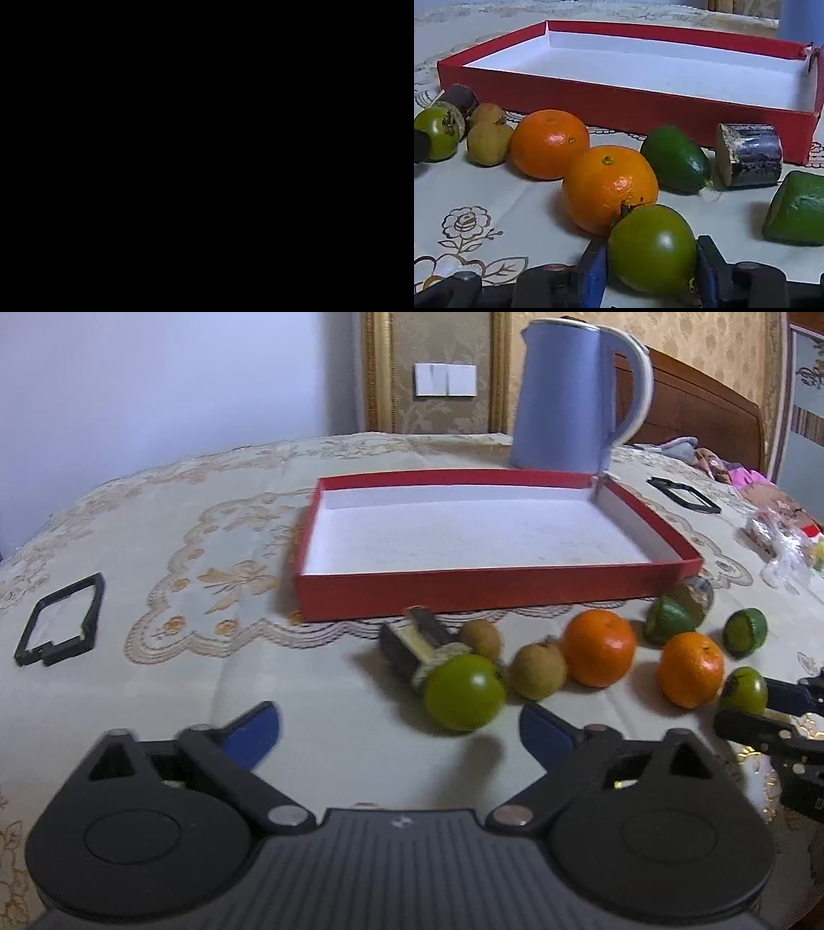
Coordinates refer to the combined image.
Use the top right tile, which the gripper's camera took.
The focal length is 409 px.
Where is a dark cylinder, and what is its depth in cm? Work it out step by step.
Pixel: (750, 148)
Edge pixels: (716, 156), (782, 156)
Size in pixels = 782 − 716 = 66 px
Physical size ≈ 3.7 cm
Distance = focal length × physical size / size in pixels = 409 × 3.7 / 66 = 22.9 cm
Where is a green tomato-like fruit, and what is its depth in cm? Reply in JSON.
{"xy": [651, 249], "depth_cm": 12.8}
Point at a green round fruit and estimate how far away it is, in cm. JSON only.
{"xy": [437, 126], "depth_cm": 23.3}
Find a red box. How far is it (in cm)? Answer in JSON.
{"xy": [633, 102], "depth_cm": 26.5}
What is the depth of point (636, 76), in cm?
38.3
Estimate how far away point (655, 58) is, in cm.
43.7
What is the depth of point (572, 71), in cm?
39.9
